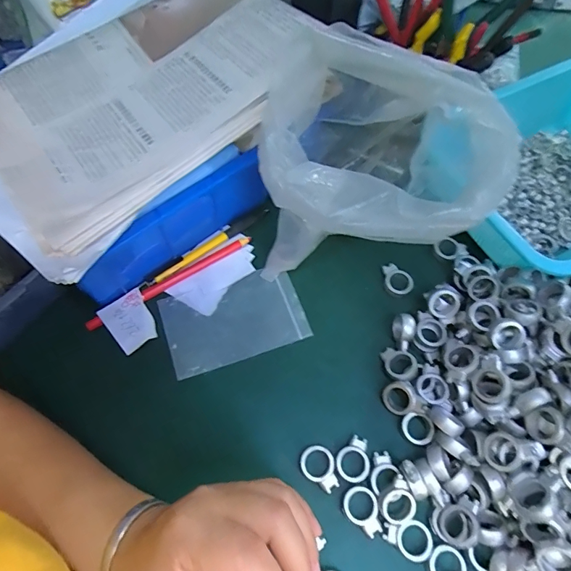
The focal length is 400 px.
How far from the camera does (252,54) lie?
32.6cm

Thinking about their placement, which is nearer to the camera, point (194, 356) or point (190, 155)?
point (190, 155)

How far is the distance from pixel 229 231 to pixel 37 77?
22.8 cm

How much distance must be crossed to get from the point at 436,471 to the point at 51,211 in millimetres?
350

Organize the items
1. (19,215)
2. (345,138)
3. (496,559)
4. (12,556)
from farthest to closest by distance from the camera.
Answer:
1. (345,138)
2. (19,215)
3. (496,559)
4. (12,556)

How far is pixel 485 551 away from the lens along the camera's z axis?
289mm

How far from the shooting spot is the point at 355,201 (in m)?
0.260

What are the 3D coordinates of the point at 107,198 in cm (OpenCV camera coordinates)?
(-13.1, -6.4, 29.6)

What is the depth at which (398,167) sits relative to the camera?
39.8 cm

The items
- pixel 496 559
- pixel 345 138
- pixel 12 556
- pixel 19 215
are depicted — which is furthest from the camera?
pixel 345 138

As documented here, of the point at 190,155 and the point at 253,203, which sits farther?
the point at 253,203

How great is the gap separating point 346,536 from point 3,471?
0.233m

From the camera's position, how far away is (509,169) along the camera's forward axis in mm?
259

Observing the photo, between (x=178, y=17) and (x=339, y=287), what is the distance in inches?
11.99

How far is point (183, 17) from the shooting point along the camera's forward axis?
393mm

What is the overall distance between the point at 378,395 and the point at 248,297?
0.479 ft

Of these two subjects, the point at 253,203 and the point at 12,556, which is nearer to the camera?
the point at 12,556

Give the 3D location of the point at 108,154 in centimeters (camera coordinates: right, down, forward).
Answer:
(-14.6, -10.8, 33.1)

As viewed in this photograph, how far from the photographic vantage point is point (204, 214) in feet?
1.334

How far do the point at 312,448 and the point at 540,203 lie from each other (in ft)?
1.114

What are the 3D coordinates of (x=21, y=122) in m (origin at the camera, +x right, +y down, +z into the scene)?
(-0.233, -0.143, 0.354)

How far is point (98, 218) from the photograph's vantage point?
28.9 centimetres

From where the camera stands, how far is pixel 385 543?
11.50 inches
